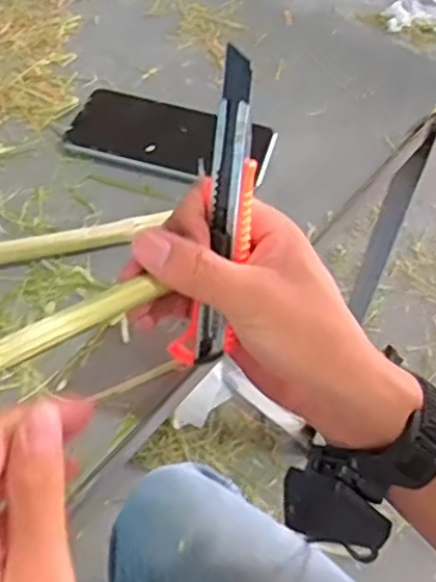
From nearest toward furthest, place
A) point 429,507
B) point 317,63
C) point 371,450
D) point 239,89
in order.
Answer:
point 239,89
point 371,450
point 429,507
point 317,63

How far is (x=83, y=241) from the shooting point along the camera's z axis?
44.8cm

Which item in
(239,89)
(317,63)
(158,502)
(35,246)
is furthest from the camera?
(158,502)

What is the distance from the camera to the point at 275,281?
1.034 ft

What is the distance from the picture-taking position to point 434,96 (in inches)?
23.13

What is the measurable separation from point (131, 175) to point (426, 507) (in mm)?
298

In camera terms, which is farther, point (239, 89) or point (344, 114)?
point (344, 114)

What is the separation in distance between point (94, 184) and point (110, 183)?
0.012m

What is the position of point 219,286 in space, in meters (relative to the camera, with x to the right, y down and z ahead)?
(0.001, -0.003, 0.308)

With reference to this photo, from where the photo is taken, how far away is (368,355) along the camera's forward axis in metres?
0.329

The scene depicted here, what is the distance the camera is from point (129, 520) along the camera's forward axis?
0.682 meters

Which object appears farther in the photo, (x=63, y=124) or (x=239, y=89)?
(x=63, y=124)

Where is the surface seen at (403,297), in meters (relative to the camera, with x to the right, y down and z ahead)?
(0.406, 0.010, 1.449)

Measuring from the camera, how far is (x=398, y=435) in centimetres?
34.3

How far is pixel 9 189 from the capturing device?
19.08 inches

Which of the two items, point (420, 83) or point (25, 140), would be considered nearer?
point (25, 140)

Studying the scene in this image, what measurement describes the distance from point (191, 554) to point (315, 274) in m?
0.403

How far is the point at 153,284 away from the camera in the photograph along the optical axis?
313 millimetres

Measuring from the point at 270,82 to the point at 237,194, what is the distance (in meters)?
0.291

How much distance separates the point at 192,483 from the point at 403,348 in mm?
805

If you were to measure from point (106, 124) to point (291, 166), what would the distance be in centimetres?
15.1

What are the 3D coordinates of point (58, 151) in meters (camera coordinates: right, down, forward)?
(-0.124, -0.110, 0.505)

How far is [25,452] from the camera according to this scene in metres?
0.264
